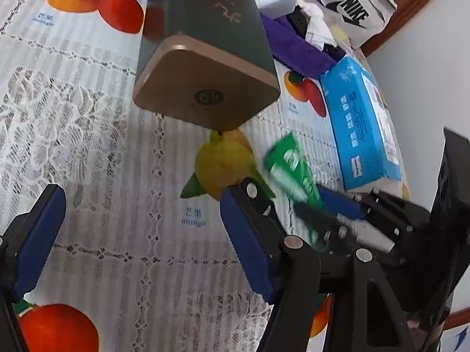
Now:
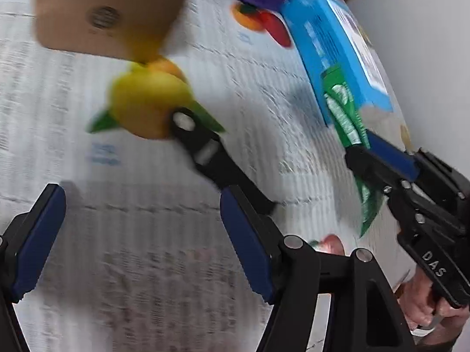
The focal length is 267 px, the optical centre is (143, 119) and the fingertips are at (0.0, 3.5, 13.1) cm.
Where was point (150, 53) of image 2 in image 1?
[231, 127]
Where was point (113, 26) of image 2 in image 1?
[212, 103]
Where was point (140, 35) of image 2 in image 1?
[231, 114]
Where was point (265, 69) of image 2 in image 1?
[306, 138]
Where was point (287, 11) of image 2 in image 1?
[325, 80]
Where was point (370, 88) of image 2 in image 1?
[386, 163]
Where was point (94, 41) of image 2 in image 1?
[190, 111]
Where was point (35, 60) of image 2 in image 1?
[131, 120]
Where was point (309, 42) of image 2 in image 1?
[342, 114]
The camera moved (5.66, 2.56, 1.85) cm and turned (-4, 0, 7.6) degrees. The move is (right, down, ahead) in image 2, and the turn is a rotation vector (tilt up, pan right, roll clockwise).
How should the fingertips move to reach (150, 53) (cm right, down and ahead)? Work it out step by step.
Same point in image 1: (231, 127)
Lens distortion: small
Without the rotation = (231, 127) rotated by (4, 0, -7.6) degrees = (230, 97)
Parallax in x = 230 − 150 = 80 px
Pixels from centre = 230 − 143 = 87 px
Depth = (focal length × move right − pixels from centre × move ahead) ÷ parallax = (267 × 5.66 − 87 × 1.85) ÷ 80 = (1511.22 − 160.95) ÷ 80 = 1350.27 ÷ 80 = 16.9 cm
Right of the camera = (x − centre x) × depth ÷ focal length = (150 − 143) × 16.9 ÷ 267 = 0.4 cm
Down from the camera = (y − centre y) × depth ÷ focal length = (53 − 119) × 16.9 ÷ 267 = -4.2 cm
From the fingertips = (right, down, depth) − fingertips = (0.4, -4.2, 16.9) − (0.0, 3.5, 13.1) = (0.4, -7.7, 3.8) cm
Between the fingers? no
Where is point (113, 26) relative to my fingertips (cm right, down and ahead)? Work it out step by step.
Same point in image 1: (212, 103)
Lens distortion: small
Without the rotation = (212, 103) rotated by (4, 0, -7.6) degrees = (209, 75)
Parallax in x = 209 − 113 = 96 px
Pixels from centre = 209 − 143 = 66 px
Depth = (focal length × move right − pixels from centre × move ahead) ÷ parallax = (267 × 5.66 − 66 × 1.85) ÷ 96 = (1511.22 − 122.1) ÷ 96 = 1389.12 ÷ 96 = 14.5 cm
Right of the camera ≈ -1.7 cm
Down from the camera ≈ -5.4 cm
From the fingertips = (right, down, depth) − fingertips = (-1.7, -5.4, 14.5) − (0.0, 3.5, 13.1) = (-1.7, -8.9, 1.4) cm
Between the fingers? no
